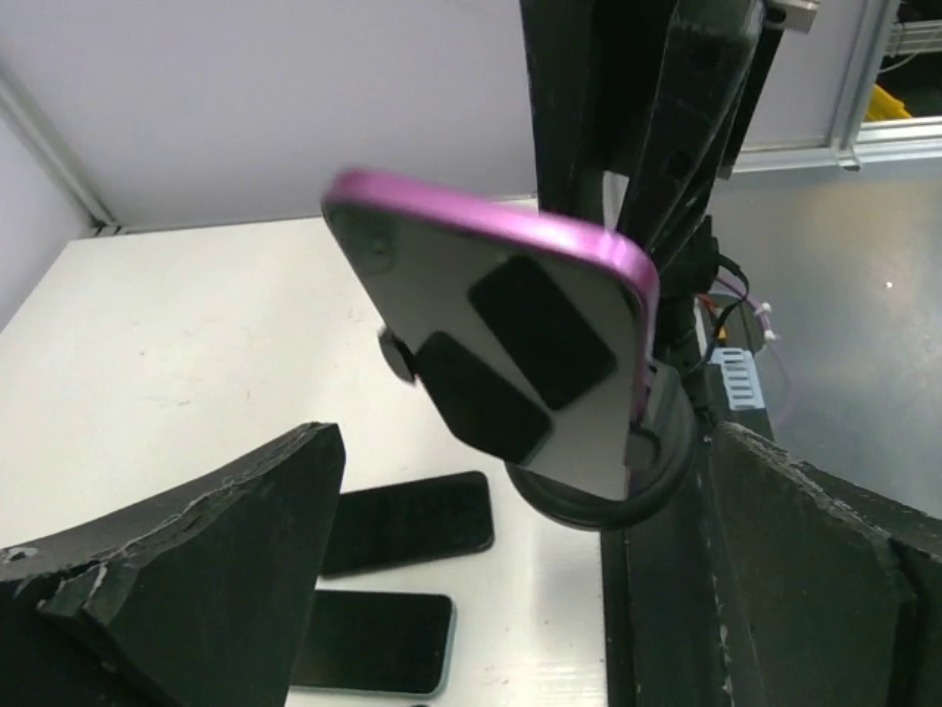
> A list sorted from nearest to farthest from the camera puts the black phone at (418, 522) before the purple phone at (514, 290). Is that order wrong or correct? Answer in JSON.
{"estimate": "wrong"}
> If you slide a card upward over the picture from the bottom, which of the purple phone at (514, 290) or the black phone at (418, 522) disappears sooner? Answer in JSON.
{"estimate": "the black phone"}
